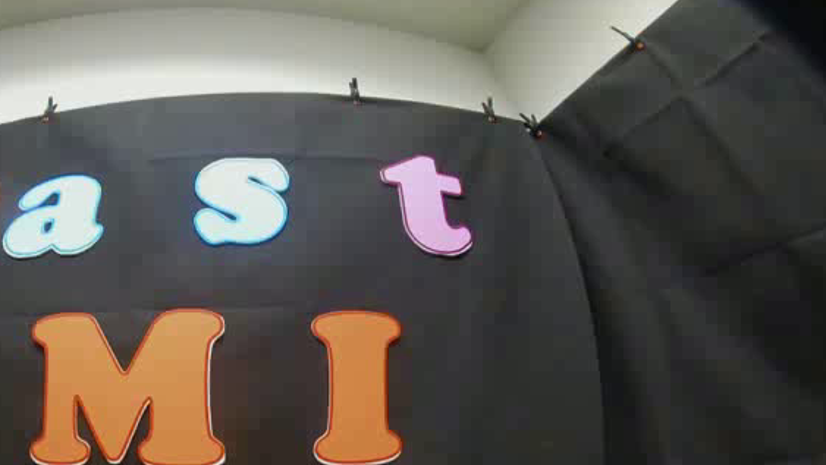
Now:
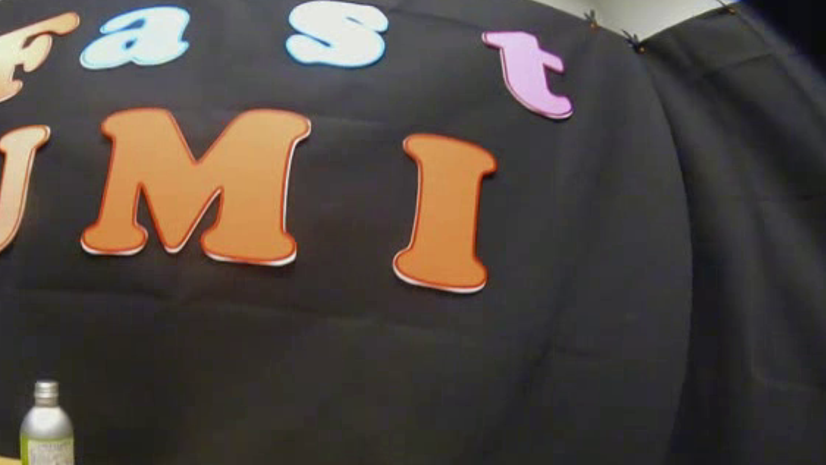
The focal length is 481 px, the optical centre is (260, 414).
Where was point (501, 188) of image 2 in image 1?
[406, 350]
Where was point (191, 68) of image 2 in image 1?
[108, 257]
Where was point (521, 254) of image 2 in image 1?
[431, 411]
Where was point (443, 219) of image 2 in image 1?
[356, 397]
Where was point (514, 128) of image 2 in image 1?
[415, 280]
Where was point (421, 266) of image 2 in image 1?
[339, 448]
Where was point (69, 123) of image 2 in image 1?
[2, 323]
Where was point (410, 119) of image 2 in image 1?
[315, 296]
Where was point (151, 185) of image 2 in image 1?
[86, 398]
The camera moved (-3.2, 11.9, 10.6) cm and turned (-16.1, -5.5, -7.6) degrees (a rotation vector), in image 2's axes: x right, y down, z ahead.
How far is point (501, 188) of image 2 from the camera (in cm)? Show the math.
Match in image 1: (406, 350)
Lens distortion: too large to triangulate
Estimated depth ≈ 64.0 cm
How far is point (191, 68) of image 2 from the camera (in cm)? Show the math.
Match in image 1: (108, 257)
Lens distortion: too large to triangulate
Estimated depth ≈ 62.7 cm
